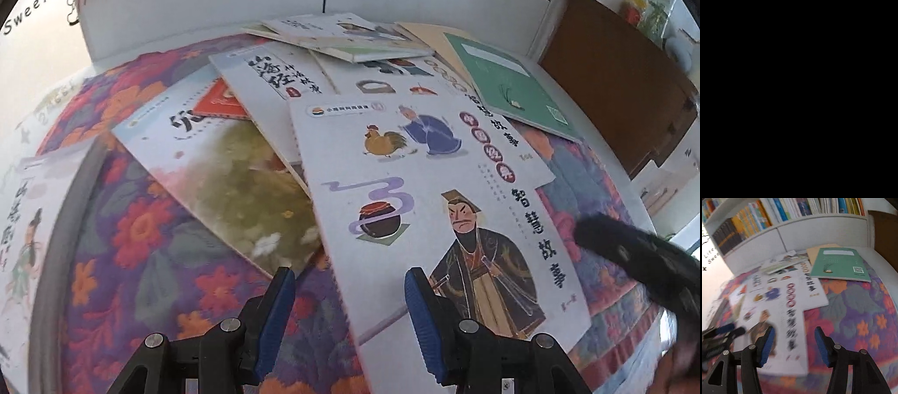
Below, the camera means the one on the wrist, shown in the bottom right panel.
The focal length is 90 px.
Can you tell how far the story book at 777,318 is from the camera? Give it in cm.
18.7 centimeters.
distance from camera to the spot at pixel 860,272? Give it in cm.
21.1 centimeters.
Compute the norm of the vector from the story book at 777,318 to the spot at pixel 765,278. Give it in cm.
17.8 centimeters.
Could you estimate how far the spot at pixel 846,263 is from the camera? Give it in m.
0.252 meters.
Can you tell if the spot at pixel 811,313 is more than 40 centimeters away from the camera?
No.
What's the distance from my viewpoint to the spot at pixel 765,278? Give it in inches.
12.0 inches.
